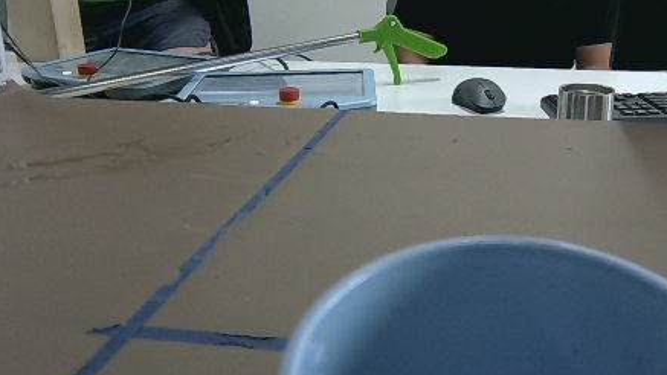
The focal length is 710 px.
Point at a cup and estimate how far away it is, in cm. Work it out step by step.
Pixel: (580, 99)
Edge pixels: (557, 102), (612, 102)
Apparent span = 612 - 557 = 55 px
Physical span ≈ 5.6 cm
Distance = focal length × physical span / apparent span = 710 × 5.6 / 55 = 72.3 cm
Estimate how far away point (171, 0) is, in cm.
167.4
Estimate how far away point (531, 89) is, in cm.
121.7
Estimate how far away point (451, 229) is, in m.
0.46
